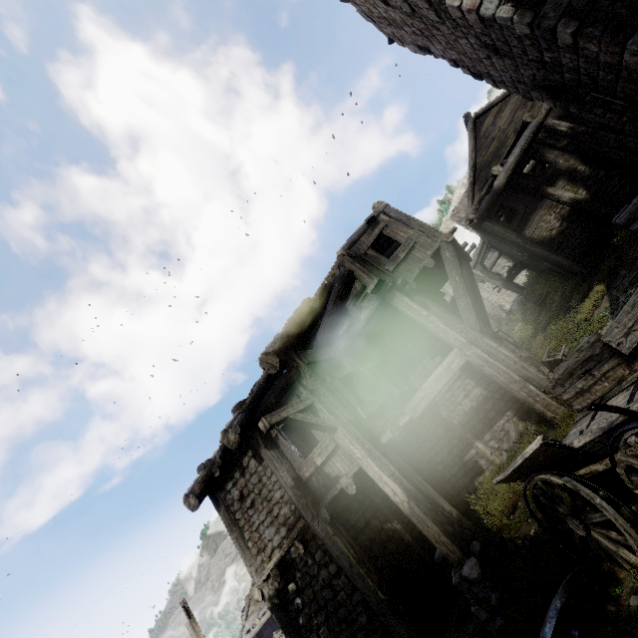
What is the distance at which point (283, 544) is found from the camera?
25.7 feet

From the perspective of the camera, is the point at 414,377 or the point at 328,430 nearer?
the point at 328,430

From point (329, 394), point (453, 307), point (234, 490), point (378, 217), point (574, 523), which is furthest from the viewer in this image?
point (453, 307)

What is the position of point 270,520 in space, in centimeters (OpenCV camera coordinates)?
(-123, 513, 811)

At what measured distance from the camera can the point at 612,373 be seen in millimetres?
4145

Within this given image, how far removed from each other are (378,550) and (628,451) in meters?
6.17

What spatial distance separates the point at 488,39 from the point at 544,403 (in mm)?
8938

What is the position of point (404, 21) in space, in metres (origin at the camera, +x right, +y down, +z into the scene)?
(2.51, -8.76, 9.39)

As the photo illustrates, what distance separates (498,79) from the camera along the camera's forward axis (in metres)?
10.6

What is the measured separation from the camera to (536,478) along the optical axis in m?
3.85

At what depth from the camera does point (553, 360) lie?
933cm

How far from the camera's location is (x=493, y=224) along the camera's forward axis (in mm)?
14977

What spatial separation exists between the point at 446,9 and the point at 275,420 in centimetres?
984

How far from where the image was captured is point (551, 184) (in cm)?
1537

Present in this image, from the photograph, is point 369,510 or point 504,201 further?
point 504,201

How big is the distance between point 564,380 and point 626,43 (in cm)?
605

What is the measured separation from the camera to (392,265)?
11.5m

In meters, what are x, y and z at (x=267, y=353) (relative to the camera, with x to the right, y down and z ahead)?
(-1.21, 0.81, 7.49)

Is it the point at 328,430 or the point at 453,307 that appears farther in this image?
the point at 453,307

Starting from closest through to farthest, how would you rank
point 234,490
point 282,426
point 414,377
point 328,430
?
point 328,430 → point 282,426 → point 234,490 → point 414,377

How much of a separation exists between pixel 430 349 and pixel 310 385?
16.6 feet

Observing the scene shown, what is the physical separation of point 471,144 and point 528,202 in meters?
4.40

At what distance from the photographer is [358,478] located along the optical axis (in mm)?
7051
